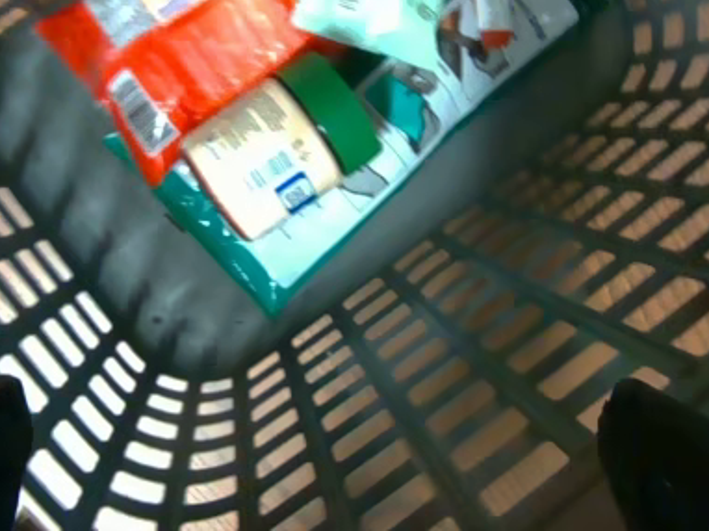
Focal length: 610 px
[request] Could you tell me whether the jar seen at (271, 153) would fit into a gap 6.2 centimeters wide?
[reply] no
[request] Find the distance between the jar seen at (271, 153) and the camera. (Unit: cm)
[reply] 28.3
